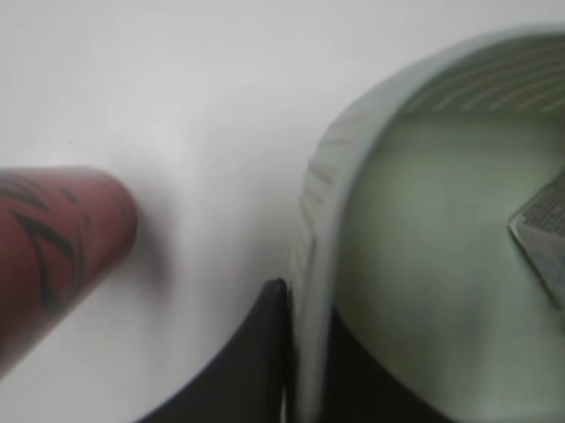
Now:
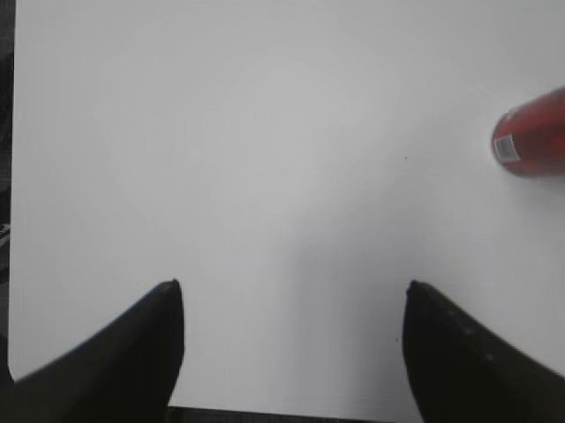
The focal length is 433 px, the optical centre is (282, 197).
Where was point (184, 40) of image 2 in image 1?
out of view
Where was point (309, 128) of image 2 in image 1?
out of view
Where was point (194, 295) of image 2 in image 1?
out of view
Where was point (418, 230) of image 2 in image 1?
out of view
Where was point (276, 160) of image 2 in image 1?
out of view
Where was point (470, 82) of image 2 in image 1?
[14, 110]
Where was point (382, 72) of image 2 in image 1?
out of view
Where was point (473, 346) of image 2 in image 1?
on the gripper
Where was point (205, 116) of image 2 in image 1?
out of view
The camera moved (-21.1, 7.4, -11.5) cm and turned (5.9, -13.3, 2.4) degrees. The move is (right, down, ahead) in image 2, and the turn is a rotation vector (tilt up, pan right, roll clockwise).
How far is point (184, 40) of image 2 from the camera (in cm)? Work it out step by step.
Match in image 1: out of view, so can't triangulate
Estimated depth ≈ 34.7 cm
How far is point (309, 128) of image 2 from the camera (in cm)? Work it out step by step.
Match in image 1: out of view, so can't triangulate
Estimated depth ≈ 33.8 cm
